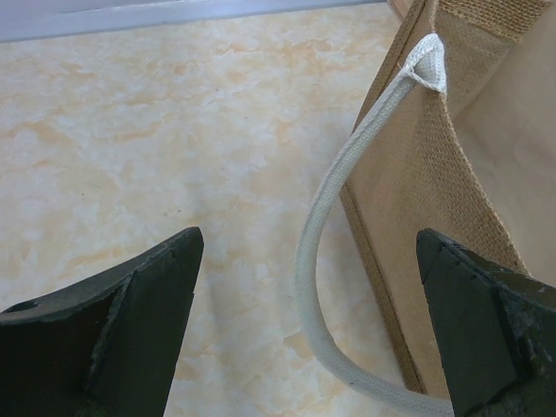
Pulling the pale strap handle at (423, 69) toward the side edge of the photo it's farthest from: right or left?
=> Left
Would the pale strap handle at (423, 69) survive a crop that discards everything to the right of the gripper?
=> No
